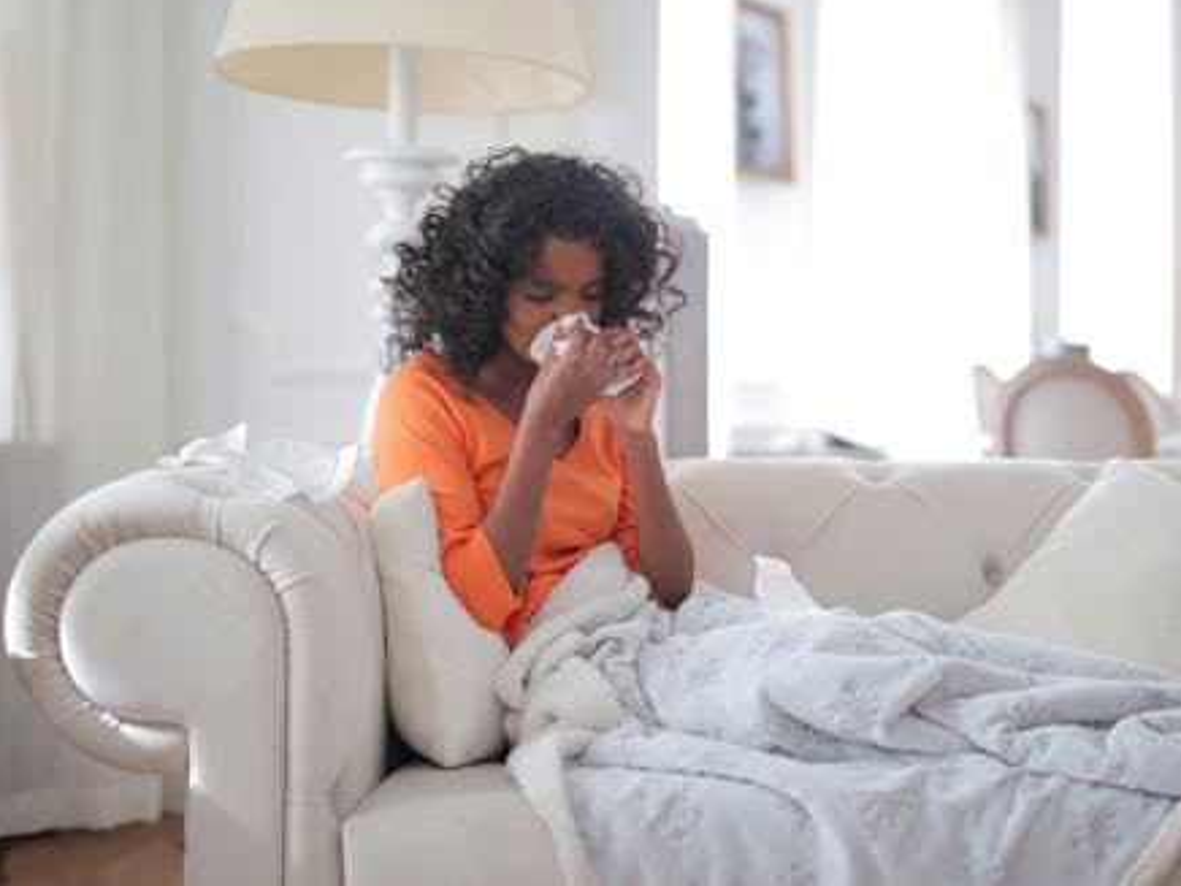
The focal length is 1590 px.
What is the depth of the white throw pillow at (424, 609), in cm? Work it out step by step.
Edges: (420, 482), (449, 768)
Physical size ≈ 28.8 cm
Size in pixels = √((449 - 420)² + (768 - 482)²) = 287 px
Depth = focal length × physical size / size in pixels = 1590 × 28.8 / 287 = 159.6 cm
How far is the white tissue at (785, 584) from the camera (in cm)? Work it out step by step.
Edges: (753, 595), (811, 595)
Physical size ≈ 7.5 cm
Size in pixels = 811 - 753 = 58 px
Depth = focal length × physical size / size in pixels = 1590 × 7.5 / 58 = 205.6 cm
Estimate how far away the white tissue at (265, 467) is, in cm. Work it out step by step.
Edges: (166, 456), (369, 492)
Physical size ≈ 20.7 cm
Size in pixels = √((369 - 166)² + (492 - 456)²) = 206 px
Depth = focal length × physical size / size in pixels = 1590 × 20.7 / 206 = 159.8 cm
